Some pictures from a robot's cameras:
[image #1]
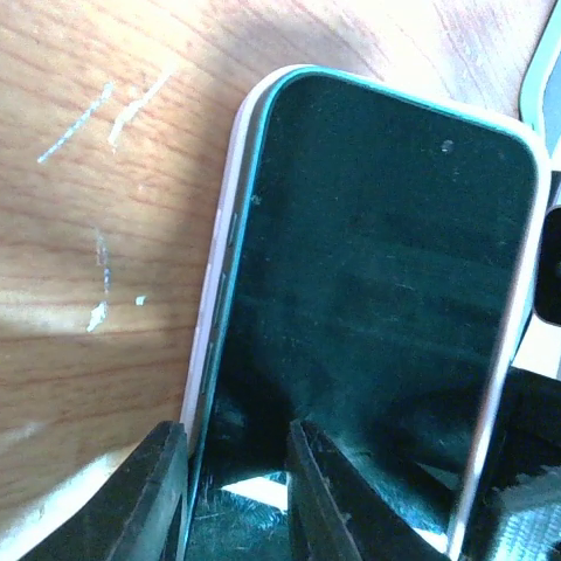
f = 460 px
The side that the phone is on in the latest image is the right.
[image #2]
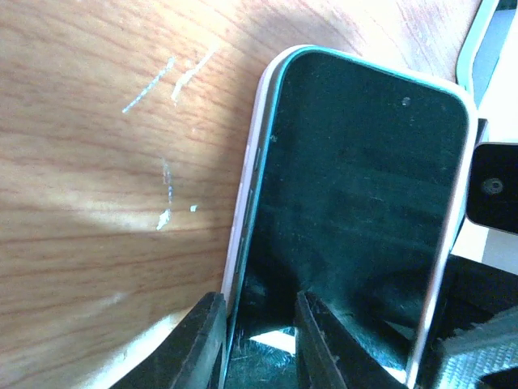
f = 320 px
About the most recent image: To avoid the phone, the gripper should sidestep left.
